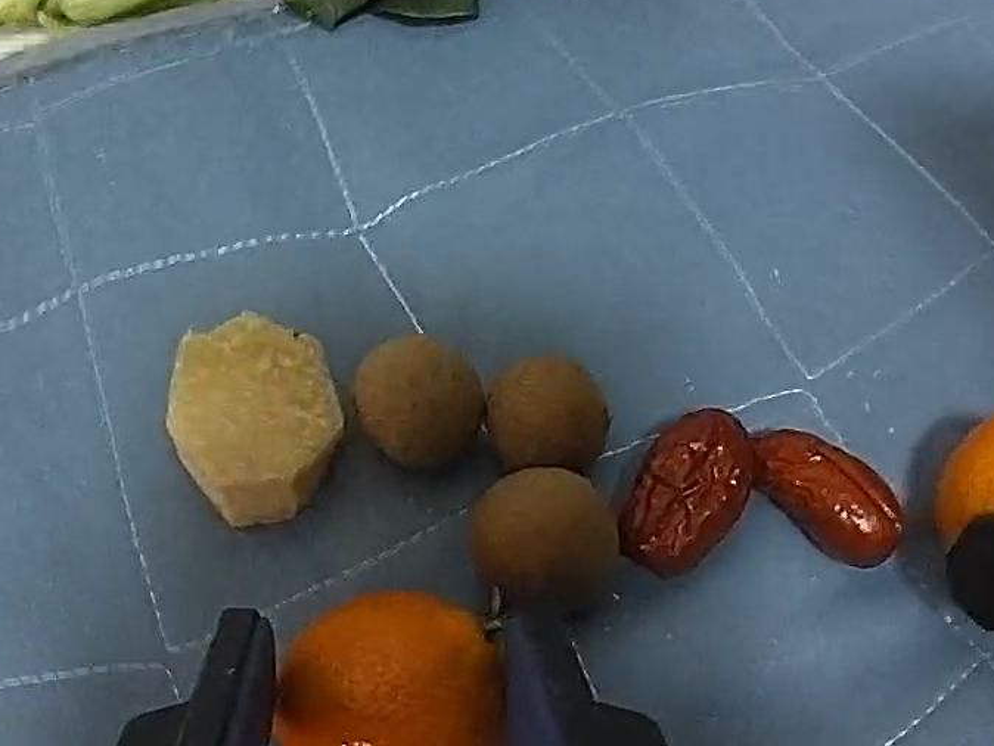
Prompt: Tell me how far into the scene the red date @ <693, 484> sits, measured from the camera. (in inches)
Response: 5.5 inches.

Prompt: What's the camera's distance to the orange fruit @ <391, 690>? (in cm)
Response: 11.2 centimetres.

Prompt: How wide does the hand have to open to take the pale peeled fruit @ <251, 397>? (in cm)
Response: 2.7 centimetres.

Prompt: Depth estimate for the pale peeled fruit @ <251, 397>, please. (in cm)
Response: 14.2 centimetres.

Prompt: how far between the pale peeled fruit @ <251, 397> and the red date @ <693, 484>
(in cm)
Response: 7.2 centimetres.

